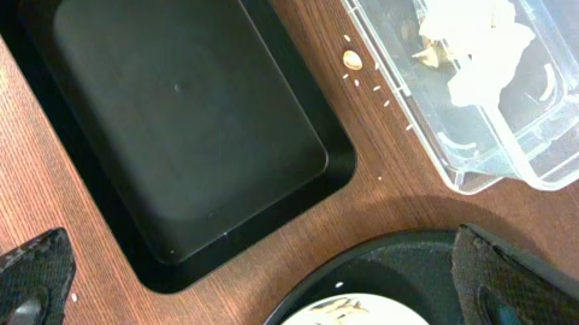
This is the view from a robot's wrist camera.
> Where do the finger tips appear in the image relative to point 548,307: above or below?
above
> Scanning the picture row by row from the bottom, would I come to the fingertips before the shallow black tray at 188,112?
yes
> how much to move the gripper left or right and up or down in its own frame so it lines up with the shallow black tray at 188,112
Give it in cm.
6.5 to the left; 7.6 down
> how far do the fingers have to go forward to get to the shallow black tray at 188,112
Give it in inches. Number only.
8.8
